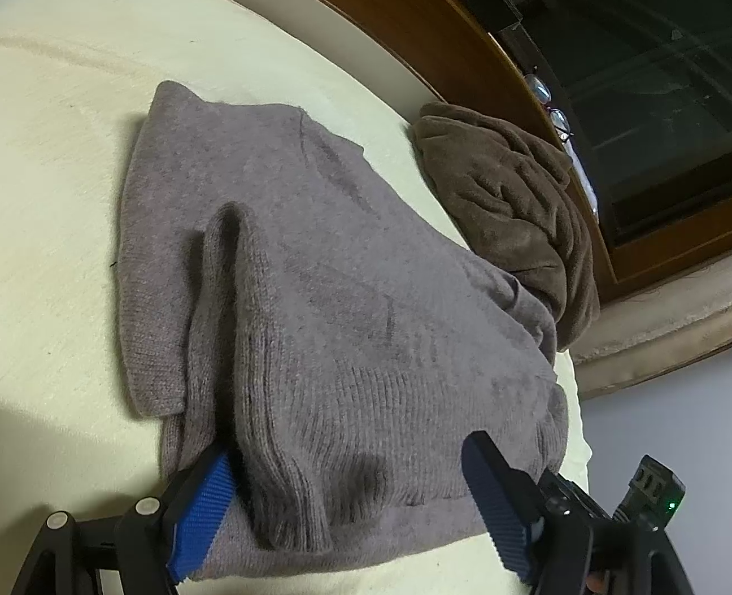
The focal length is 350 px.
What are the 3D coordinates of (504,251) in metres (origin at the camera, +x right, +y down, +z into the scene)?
(0.150, -0.052, 0.355)

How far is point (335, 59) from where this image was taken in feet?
1.080

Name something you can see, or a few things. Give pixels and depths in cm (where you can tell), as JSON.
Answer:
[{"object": "cream bed", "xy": [20, 195]}, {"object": "grey knitted sweater", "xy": [336, 308], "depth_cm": 15.0}, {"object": "crumpled brown fleece garment", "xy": [518, 211], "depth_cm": 35.7}]

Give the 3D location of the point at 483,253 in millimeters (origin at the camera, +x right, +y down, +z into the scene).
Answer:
(125, -49, 357)

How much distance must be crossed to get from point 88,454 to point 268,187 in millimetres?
131

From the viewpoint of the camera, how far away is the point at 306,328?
0.424 ft

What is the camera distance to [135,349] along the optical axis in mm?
84

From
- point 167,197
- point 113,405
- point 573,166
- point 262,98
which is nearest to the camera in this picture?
point 113,405

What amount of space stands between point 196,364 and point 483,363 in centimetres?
20.2

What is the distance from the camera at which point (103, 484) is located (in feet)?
0.230

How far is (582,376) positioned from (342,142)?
982 mm

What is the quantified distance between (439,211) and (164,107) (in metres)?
0.277

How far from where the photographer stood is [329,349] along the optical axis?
134mm

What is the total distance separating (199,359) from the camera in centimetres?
9.0

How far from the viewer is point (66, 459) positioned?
2.56 inches

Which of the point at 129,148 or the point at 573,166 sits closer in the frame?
the point at 129,148

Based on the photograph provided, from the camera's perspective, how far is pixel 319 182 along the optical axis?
187 mm

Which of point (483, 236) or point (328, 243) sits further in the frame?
point (483, 236)
